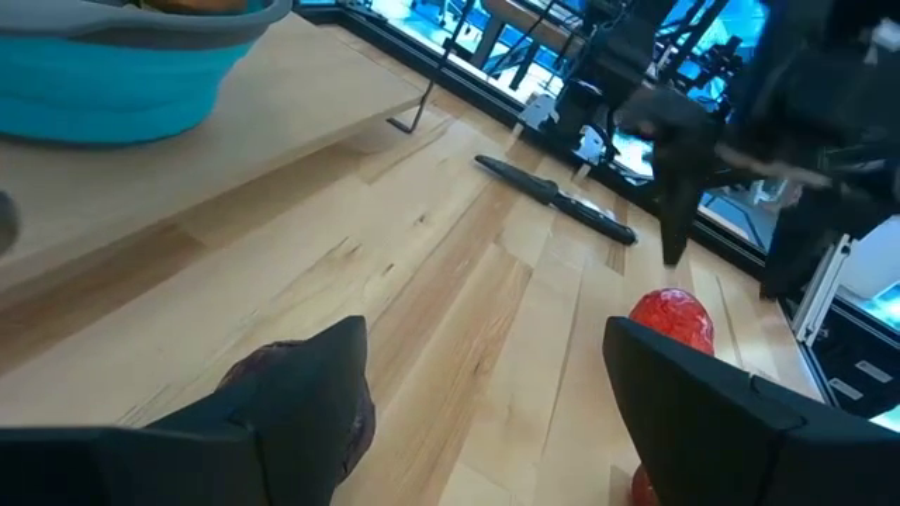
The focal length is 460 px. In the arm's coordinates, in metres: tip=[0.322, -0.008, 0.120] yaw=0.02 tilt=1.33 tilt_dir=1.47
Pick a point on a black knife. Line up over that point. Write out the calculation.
Black knife: pixel (564, 204)
Going straight down, the gripper lands: below the picture
Error right in the picture ≈ 0.172 m
Error up in the picture ≈ 0.371 m
Picture right, in the arm's axes = (cos(yaw), sin(yaw)) = (cos(0.02), sin(0.02)) = (1.000, 0.020)
Picture up, in the arm's axes = (-sin(yaw), cos(yaw)) = (-0.020, 1.000)
Move = error right × picture right + error up × picture up = 0.172 × (1.000, 0.020) + 0.371 × (-0.020, 1.000) = (0.165, 0.374) m
Target = tip + move = (0.322, -0.008) + (0.165, 0.374) = (0.487, 0.366) m
Distance to move = √(0.165² + 0.374²) = 0.409 m
Lined up to begin with (within 0.02 m)? 0.409 ≥ 0.02, so no
